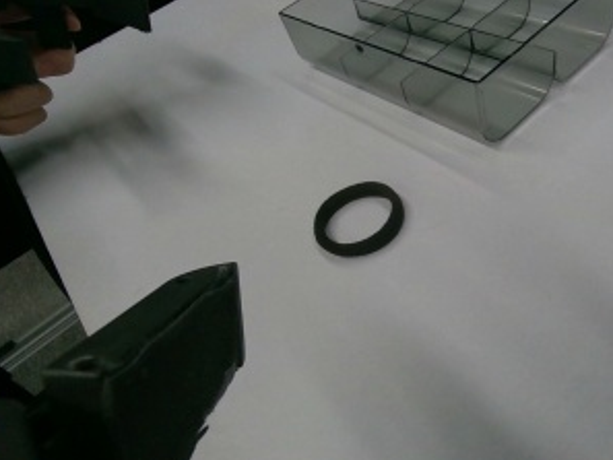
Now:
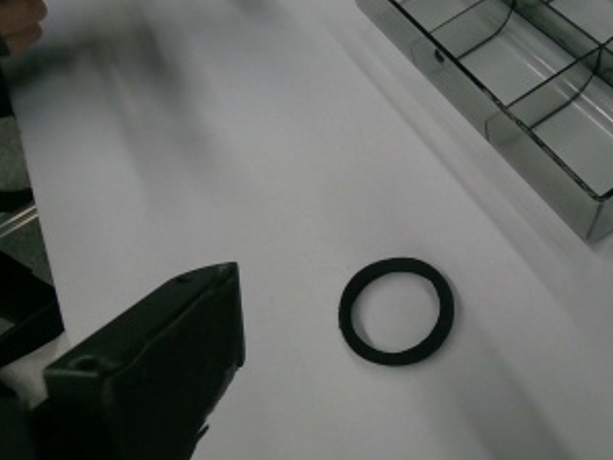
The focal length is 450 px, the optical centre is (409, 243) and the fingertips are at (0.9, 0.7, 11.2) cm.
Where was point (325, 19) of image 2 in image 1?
[276, 74]
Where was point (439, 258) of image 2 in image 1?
[386, 180]
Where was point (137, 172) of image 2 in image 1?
[134, 196]
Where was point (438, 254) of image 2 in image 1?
[385, 179]
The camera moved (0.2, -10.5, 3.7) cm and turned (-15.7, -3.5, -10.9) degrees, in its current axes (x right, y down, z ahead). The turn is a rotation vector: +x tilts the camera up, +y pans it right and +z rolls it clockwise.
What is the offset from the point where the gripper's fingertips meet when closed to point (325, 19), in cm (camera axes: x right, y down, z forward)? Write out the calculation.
Same point in image 1: (276, 74)
Lens distortion: small
Without the rotation = (276, 74) rotated by (15.7, 3.5, 10.9) degrees = (338, -107)
Shift in y = -107 - 19 = -126 px
Pixels from centre = -107 - 243 = -350 px
Depth = (focal length × move down - pixels from centre × move ahead) / shift = (450 × (-10.5) - (-350) × 3.7) / (-126) = (-4725 - (-1295)) / (-126) = -3430 / (-126) = 27.2 cm
Right of the camera = (x - centre x) × depth / focal length = (325 - 409) × 27.2 / 450 = -5.1 cm
Down from the camera = (y - centre y) × depth / focal length = (19 - 243) × 27.2 / 450 = -13.5 cm
From the fingertips = (right, down, depth) - fingertips = (-5.1, -13.5, 27.2) - (0.9, 0.7, 11.2) = (-6.0, -14.2, 16.0) cm
Between the fingers? no
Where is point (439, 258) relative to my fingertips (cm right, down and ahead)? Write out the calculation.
Same point in image 1: (386, 180)
Lens distortion: small
Without the rotation = (386, 180) rotated by (15.7, 3.5, 10.9) degrees = (439, 46)
Shift in y = 46 - 258 = -212 px
Pixels from centre = 46 - 243 = -197 px
Depth = (focal length × move down - pixels from centre × move ahead) / shift = (450 × (-10.5) - (-197) × 3.7) / (-212) = (-4725 - (-728.9)) / (-212) = -3996.1 / (-212) = 18.8 cm
Right of the camera = (x - centre x) × depth / focal length = (439 - 409) × 18.8 / 450 = 1.3 cm
Down from the camera = (y - centre y) × depth / focal length = (258 - 243) × 18.8 / 450 = 0.6 cm
From the fingertips = (right, down, depth) - fingertips = (1.3, 0.6, 18.8) - (0.9, 0.7, 11.2) = (0.4, -0.1, 7.6) cm
Between the fingers? no
